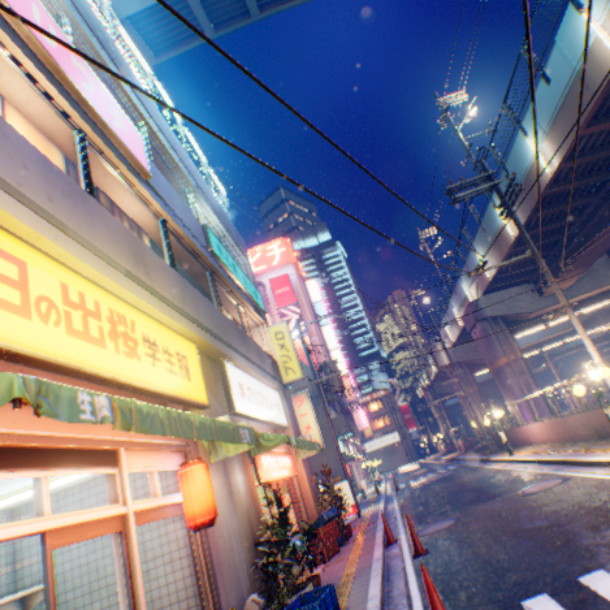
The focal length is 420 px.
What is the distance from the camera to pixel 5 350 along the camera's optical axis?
406cm

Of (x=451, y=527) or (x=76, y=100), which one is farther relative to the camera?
(x=451, y=527)

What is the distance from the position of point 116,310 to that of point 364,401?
69747 mm

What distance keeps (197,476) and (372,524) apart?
34.9 feet

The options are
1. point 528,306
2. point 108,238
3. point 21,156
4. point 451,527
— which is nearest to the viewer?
point 21,156

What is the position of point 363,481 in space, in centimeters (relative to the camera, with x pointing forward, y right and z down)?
(3783, 552, 1621)

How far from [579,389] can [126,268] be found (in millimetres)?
10832

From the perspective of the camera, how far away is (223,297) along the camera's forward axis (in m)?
14.2

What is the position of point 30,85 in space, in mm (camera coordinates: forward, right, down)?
(6471, -3938, -3194)

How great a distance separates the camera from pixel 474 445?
36.1 metres

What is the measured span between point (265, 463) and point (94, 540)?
15.1 feet

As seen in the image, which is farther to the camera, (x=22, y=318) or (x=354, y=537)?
(x=354, y=537)

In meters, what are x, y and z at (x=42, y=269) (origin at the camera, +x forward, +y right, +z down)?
(4.95, -2.89, -0.39)

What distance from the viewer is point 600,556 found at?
535 centimetres

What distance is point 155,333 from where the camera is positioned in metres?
7.16

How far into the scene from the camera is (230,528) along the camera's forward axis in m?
7.63

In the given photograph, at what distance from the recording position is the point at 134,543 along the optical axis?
5018 mm

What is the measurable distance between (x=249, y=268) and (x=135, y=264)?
1134 centimetres

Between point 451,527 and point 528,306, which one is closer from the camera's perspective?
point 451,527

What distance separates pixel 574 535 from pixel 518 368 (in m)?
21.0

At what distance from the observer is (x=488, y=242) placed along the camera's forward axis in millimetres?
22714

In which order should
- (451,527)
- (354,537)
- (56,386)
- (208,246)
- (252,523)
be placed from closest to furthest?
(56,386) < (252,523) < (451,527) < (208,246) < (354,537)

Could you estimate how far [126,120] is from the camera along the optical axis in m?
8.83
